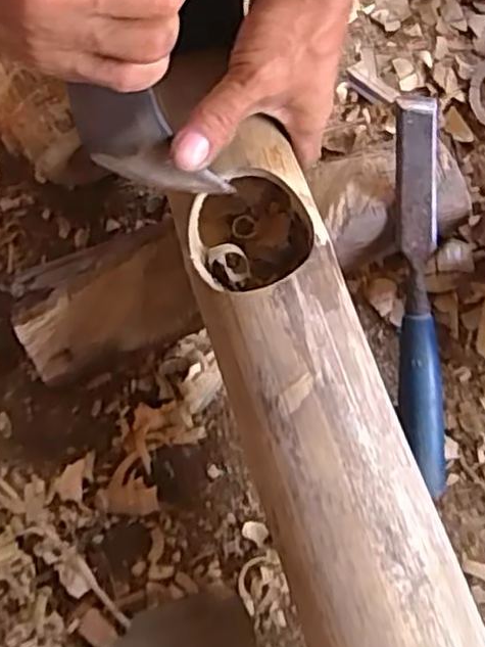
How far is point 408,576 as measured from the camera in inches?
12.87

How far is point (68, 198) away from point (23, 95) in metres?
0.082

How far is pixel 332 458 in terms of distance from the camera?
337 millimetres

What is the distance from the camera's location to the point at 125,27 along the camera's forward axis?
0.284m

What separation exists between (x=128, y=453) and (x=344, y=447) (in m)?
0.165

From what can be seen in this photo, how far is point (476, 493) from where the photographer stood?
44.3cm

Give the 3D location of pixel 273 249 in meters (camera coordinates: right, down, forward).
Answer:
(0.018, -0.043, 0.407)

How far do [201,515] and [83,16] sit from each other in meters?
0.290

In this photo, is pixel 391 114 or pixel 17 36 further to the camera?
pixel 391 114

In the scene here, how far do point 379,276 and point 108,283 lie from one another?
6.60 inches

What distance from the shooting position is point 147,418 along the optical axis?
0.460 metres

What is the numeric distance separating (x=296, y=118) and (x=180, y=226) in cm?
8.4

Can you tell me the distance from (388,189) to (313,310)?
112 millimetres

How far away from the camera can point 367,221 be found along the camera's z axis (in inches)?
16.35

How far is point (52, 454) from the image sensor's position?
0.478 m

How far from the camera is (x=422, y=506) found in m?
0.343

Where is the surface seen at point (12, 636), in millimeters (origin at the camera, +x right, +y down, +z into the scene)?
(-118, 160, 467)

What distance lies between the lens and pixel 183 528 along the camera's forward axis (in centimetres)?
45.6

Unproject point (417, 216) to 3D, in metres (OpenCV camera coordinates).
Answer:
(0.102, -0.062, 0.407)
